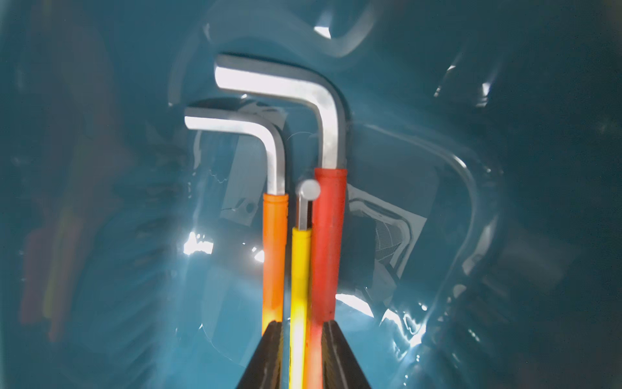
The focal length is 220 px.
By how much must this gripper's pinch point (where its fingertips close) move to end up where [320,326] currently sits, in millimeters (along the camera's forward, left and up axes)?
(0, -7, 0)

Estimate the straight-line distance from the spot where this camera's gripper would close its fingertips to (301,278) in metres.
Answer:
0.019

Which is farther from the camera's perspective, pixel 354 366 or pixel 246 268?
pixel 246 268

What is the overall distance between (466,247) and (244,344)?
0.419 ft

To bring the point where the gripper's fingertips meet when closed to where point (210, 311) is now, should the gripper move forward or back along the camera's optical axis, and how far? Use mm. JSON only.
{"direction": "forward", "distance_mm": 31}

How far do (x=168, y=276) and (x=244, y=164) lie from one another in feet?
0.239

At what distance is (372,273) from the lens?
0.111 m

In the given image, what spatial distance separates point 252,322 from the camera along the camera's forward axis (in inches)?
4.85

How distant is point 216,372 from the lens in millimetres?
136

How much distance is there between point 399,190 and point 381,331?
7.3cm

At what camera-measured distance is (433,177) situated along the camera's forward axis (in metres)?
0.092

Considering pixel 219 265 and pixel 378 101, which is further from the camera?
pixel 219 265

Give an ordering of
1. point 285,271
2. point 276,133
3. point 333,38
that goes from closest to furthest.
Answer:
point 333,38
point 276,133
point 285,271

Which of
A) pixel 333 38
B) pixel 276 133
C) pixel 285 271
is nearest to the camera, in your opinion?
pixel 333 38

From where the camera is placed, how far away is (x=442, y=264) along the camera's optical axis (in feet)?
0.342

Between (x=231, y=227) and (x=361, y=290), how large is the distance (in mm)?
73

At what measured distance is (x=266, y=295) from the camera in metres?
0.102

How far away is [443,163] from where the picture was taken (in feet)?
0.292

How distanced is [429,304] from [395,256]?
30 mm

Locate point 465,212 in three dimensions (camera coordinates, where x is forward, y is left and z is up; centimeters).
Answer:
(9.4, -7.0, -0.4)

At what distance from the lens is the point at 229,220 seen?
0.358 feet

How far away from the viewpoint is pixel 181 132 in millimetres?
85

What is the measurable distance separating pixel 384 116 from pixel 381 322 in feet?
0.318

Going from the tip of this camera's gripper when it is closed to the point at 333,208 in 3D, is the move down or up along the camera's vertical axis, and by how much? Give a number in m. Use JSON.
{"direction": "up", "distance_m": 0.049}

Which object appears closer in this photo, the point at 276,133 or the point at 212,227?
the point at 276,133

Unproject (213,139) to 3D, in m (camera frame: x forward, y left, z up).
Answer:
(0.094, 0.039, 0.026)

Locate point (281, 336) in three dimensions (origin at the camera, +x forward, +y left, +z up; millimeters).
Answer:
(86, 9, -49)
